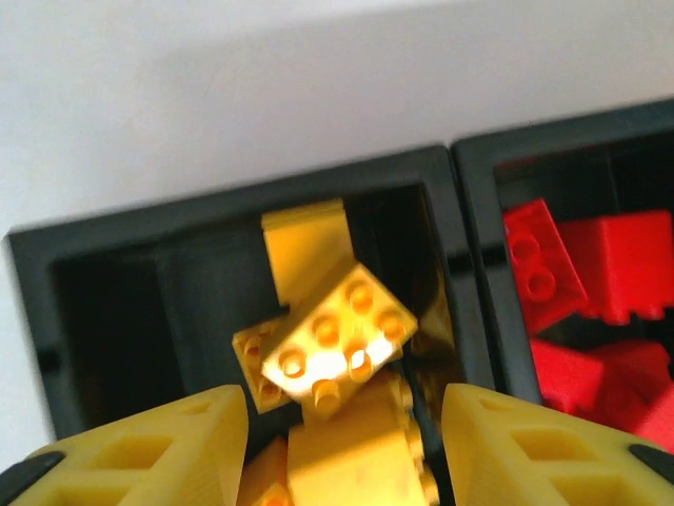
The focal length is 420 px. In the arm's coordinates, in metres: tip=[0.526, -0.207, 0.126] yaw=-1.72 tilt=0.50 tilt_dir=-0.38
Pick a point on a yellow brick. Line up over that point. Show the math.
Yellow brick: at (268, 395)
Going straight down, the gripper lands at: (327, 361)
Offset right in the picture ≈ -0.021 m
Offset up in the picture ≈ -0.017 m
Picture right, in the arm's axes = (cos(yaw), sin(yaw)) = (cos(-1.72), sin(-1.72)) = (-0.149, -0.989)
Picture up, in the arm's axes = (-sin(yaw), cos(yaw)) = (0.989, -0.149)
Move = offset right * picture right + offset up * picture up = -0.021 * (-0.149, -0.989) + (-0.017) * (0.989, -0.149) = (-0.014, 0.023) m
Target = tip + move = (0.526, -0.207) + (-0.014, 0.023) = (0.512, -0.184) m
Length of the move = sqrt((-0.014)^2 + 0.023^2) = 0.027 m
Lined up before moving (within 0.02 m)? 0.027 >= 0.02, so no
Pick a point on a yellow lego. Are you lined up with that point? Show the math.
Yellow lego: at (348, 329)
Going straight down, the gripper lands at: (327, 361)
Offset right in the picture ≈ 0.008 m
Offset up in the picture ≈ 0.010 m
Picture right, in the arm's axes = (cos(yaw), sin(yaw)) = (cos(-1.72), sin(-1.72)) = (-0.149, -0.989)
Picture up, in the arm's axes = (-sin(yaw), cos(yaw)) = (0.989, -0.149)
Move = offset right * picture right + offset up * picture up = 0.008 * (-0.149, -0.989) + 0.010 * (0.989, -0.149) = (0.009, -0.009) m
Target = tip + move = (0.526, -0.207) + (0.009, -0.009) = (0.535, -0.216) m
Length of the move = sqrt(0.009^2 + (-0.009)^2) = 0.013 m
Lined up (within 0.02 m)? 0.013 < 0.02, so yes
